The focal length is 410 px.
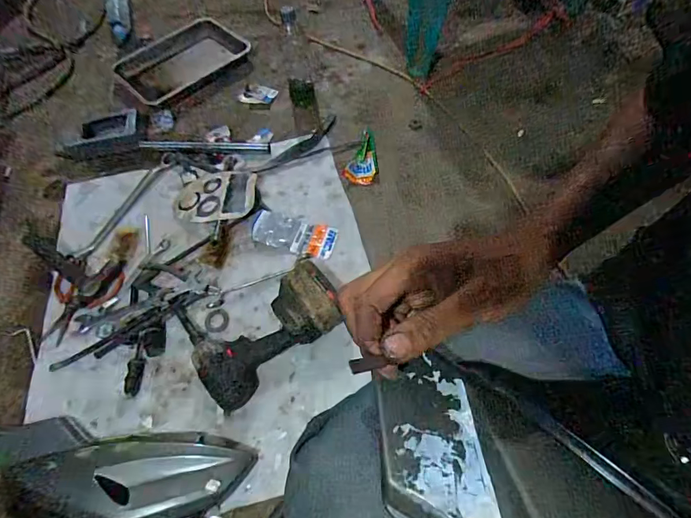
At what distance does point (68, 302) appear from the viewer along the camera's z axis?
0.785 meters

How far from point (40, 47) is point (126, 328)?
0.963 m

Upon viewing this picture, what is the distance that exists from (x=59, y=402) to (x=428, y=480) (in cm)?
71.2

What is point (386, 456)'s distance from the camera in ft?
0.836

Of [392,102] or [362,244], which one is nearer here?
[362,244]

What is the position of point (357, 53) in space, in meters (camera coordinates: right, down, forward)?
(0.035, -0.586, 1.157)

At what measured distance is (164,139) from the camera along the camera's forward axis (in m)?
1.024

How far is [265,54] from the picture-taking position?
3.907 feet

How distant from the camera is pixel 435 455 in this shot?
257 mm

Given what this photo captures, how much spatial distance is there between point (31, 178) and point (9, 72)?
0.425 m

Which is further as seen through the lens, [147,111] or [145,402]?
[147,111]

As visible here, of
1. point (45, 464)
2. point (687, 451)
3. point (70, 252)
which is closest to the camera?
point (687, 451)

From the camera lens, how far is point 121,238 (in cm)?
86.4

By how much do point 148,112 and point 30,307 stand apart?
0.563 metres

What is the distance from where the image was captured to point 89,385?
71.2 centimetres

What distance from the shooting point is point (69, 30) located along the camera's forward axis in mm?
1251

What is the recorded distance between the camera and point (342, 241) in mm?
822

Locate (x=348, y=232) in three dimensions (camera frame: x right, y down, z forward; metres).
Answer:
(0.007, -0.055, 0.835)

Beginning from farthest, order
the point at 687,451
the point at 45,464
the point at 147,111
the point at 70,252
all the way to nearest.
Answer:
the point at 147,111, the point at 70,252, the point at 45,464, the point at 687,451

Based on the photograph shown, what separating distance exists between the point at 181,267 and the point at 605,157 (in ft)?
2.857

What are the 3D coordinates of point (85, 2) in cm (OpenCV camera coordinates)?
(-77.4, -76.4, 120.7)

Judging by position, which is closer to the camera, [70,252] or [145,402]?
[145,402]

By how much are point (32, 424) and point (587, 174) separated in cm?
113.7
